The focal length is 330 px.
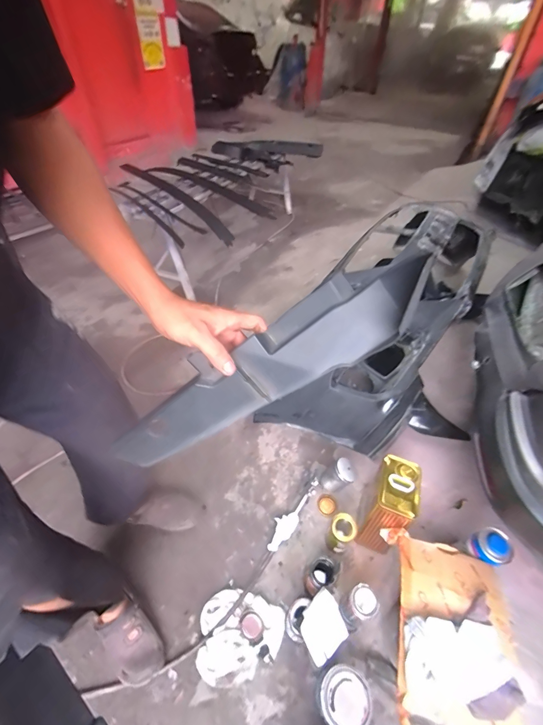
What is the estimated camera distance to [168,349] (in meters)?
1.747

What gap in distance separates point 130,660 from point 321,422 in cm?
80.3

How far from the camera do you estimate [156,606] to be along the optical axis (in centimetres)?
89.8

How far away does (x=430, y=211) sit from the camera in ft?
4.977

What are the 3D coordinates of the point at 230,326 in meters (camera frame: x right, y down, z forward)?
(-0.052, -0.046, 0.421)

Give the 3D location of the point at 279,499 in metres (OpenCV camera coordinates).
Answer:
(0.027, 0.450, 1.093)

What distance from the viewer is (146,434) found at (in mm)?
498

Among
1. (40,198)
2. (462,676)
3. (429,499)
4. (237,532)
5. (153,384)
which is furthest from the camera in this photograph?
(153,384)

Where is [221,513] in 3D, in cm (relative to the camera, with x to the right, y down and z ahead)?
(-16.2, 48.6, 106.9)

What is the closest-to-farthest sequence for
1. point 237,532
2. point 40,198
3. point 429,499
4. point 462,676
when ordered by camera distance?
point 40,198, point 462,676, point 237,532, point 429,499

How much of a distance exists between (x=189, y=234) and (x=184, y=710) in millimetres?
2361

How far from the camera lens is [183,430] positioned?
48.2 cm

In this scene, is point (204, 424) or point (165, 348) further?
point (165, 348)

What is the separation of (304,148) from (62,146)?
2475 mm

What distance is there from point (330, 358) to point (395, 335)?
3.17 inches

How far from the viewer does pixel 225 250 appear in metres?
2.300

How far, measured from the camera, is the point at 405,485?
891mm

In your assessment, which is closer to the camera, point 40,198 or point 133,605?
point 40,198

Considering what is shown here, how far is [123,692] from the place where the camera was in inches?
31.07

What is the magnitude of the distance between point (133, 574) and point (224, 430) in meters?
0.519

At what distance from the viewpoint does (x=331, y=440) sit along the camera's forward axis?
1.181 m

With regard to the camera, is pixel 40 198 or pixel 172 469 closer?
pixel 40 198

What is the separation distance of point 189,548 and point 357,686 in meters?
0.536
